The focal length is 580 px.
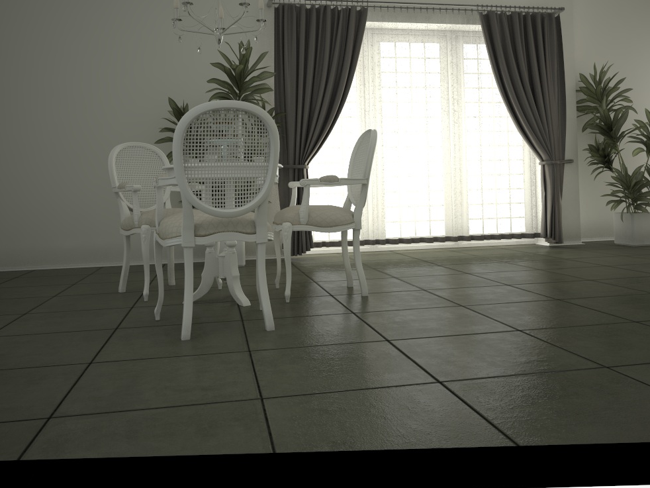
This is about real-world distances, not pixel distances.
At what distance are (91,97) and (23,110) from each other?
2.10 feet

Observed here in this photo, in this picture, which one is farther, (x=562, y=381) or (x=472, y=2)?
(x=472, y=2)

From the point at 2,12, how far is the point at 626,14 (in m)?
7.05

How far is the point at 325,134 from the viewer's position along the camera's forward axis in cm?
593

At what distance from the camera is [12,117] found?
5.52 m

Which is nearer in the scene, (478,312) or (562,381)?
(562,381)

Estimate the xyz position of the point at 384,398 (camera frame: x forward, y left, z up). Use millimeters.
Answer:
(1843, -183, -468)

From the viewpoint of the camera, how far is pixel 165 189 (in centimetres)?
433

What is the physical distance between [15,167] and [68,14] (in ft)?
5.18

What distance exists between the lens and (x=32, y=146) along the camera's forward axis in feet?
18.3

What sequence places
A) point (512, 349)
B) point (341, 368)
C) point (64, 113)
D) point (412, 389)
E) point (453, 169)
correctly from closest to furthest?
point (412, 389) → point (341, 368) → point (512, 349) → point (64, 113) → point (453, 169)

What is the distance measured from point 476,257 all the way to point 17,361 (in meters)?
4.22

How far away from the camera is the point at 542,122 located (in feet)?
20.6

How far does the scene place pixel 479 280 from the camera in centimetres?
419

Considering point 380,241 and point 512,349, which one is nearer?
point 512,349

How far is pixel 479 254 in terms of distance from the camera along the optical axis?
19.4ft

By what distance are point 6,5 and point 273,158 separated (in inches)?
172

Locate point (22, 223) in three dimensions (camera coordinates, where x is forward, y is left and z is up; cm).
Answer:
(562, 291, 20)

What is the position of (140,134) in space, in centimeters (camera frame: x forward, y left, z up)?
(576, 184, 109)

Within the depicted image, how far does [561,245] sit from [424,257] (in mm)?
1846

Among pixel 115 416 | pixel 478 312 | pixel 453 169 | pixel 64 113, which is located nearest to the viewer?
pixel 115 416

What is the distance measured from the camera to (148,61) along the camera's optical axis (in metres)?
5.72

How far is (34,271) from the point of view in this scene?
553cm
